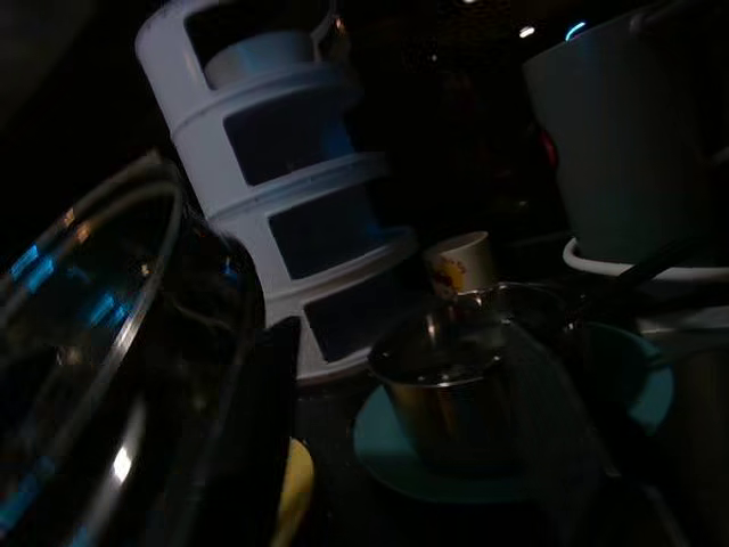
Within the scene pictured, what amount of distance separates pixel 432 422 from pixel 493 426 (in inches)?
1.49

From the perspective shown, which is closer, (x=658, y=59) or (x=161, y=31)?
(x=658, y=59)

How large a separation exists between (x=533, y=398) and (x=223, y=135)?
449 millimetres

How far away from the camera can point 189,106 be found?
47.4 centimetres

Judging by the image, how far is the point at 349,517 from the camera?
0.954 ft

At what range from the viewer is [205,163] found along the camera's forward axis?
1.608ft

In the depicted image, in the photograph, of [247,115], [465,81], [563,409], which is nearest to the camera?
[563,409]

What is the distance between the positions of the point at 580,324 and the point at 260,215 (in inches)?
12.79

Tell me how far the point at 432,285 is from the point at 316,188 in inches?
9.38

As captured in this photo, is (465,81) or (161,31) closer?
(161,31)

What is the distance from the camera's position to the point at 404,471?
30.0 cm

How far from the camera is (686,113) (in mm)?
374

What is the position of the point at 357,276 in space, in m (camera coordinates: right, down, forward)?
(-0.008, 0.011, 0.486)

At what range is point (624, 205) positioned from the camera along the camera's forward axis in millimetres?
396

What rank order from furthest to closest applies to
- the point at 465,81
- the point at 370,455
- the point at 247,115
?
the point at 465,81 → the point at 247,115 → the point at 370,455

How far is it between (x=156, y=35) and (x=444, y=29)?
1.088 feet

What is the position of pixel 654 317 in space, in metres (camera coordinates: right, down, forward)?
(0.252, 0.045, 0.397)

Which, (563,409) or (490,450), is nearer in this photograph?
(563,409)

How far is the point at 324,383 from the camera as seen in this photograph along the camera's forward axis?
0.501 m

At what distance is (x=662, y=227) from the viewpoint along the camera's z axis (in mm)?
388

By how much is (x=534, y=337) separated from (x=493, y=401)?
172mm

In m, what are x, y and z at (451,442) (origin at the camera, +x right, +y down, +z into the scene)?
(0.052, 0.107, 0.276)

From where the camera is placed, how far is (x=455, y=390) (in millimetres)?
259
